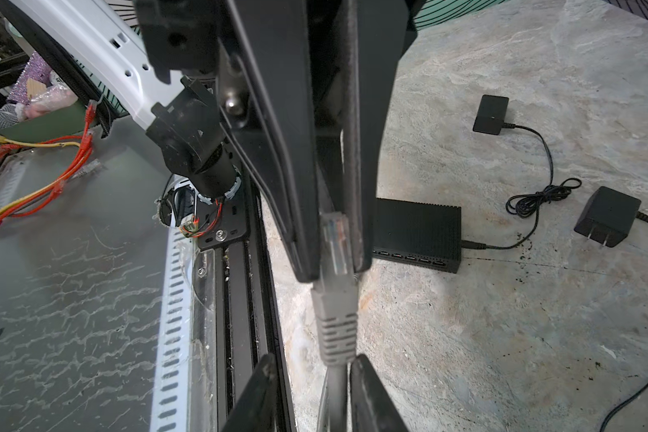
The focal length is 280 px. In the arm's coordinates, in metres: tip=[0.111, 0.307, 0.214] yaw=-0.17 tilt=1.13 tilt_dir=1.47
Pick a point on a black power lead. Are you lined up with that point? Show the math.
Black power lead: pixel (524, 205)
Going straight down, the gripper lands at: (347, 413)
Offset right in the image ~ 0.224 m
Offset up in the image ~ 0.184 m
Image right, in the arm's axes = (cos(yaw), sin(yaw)) = (cos(-0.17), sin(-0.17)) = (0.986, -0.169)
Image up, in the arm's axes = (-sin(yaw), cos(yaw)) = (0.169, 0.986)
Move = offset right * image right + offset up * image up = 0.224 * (0.986, -0.169) + 0.184 * (0.169, 0.986) = (0.252, 0.144) m
Goal = tip + move = (0.111, 0.307) + (0.252, 0.144) = (0.363, 0.451) m
Distance to move = sqrt(0.252**2 + 0.144**2) = 0.290 m
Lined up (within 0.02 m)? 0.290 >= 0.02, so no
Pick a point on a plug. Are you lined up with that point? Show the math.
Plug: pixel (608, 216)
Going straight down, the gripper lands at: (347, 413)
Offset right in the image ~ 0.282 m
Offset up in the image ~ 0.148 m
Image right, in the arm's axes = (cos(yaw), sin(yaw)) = (cos(-0.17), sin(-0.17)) = (0.986, -0.169)
Image up, in the arm's axes = (-sin(yaw), cos(yaw)) = (0.169, 0.986)
Move = offset right * image right + offset up * image up = 0.282 * (0.986, -0.169) + 0.148 * (0.169, 0.986) = (0.303, 0.098) m
Goal = tip + move = (0.111, 0.307) + (0.303, 0.098) = (0.414, 0.405) m
Distance to move = sqrt(0.303**2 + 0.098**2) = 0.318 m
Lined up (within 0.02 m)? 0.318 >= 0.02, so no
